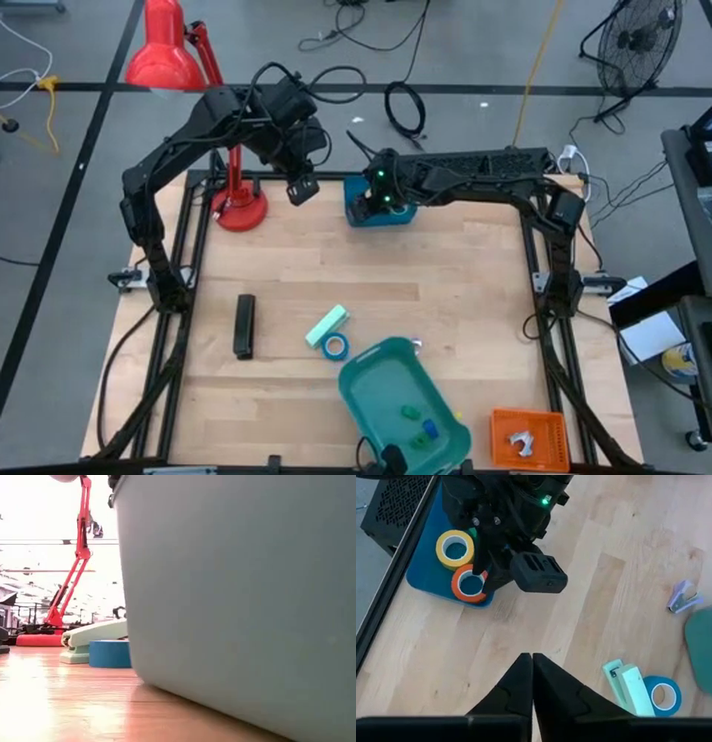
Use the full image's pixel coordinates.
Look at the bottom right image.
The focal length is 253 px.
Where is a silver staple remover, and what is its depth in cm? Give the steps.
Pixel: (682, 598)
Edge pixels: (676, 584), (687, 608)
Span in the image = sqrt((687 - 676)^2 + (608 - 584)^2) = 26 px
Actual span ≈ 4.7 cm
Distance from the camera = focal length * actual span / span in the image = 253 * 4.7 / 26 = 45.7 cm
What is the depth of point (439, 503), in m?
0.407
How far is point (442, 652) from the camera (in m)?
0.406
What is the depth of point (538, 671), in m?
0.088
